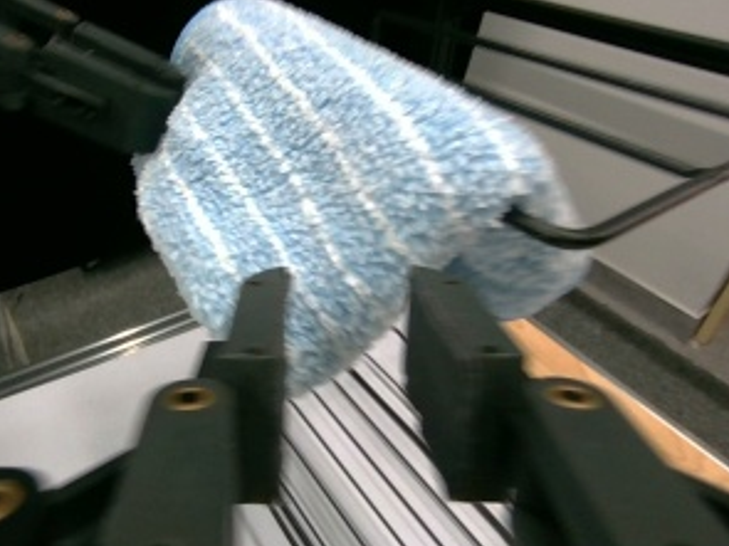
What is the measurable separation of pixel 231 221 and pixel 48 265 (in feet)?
4.527

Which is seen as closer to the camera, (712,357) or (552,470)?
(552,470)

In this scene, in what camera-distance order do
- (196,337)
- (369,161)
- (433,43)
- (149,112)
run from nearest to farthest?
(369,161) < (149,112) < (196,337) < (433,43)

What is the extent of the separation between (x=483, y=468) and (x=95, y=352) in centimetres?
139.1

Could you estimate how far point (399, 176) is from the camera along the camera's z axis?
0.132 meters

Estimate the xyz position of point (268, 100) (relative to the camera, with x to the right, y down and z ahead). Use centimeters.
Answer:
(-2.9, -5.2, 15.9)

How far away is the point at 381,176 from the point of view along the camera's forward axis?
5.30 inches

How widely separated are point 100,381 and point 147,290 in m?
1.128

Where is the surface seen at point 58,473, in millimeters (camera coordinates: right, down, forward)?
(-204, 134, 335)

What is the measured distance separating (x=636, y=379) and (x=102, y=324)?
130.1 centimetres

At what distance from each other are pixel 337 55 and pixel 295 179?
3.9cm

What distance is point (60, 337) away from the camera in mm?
1290

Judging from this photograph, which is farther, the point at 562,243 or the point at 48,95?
the point at 48,95

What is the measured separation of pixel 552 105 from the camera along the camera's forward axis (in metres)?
1.460

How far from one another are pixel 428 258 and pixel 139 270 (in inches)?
60.63

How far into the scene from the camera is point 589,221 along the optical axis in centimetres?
148.4

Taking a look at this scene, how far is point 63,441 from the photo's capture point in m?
0.355

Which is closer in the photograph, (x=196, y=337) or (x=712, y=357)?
(x=196, y=337)

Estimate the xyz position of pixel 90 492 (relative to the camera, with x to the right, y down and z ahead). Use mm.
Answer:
(-32, 26, 59)

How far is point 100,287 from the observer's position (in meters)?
1.437

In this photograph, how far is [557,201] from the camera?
111 millimetres

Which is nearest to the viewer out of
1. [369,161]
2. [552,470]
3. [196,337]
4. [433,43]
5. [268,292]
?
[552,470]

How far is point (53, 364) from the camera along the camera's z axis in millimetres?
1228
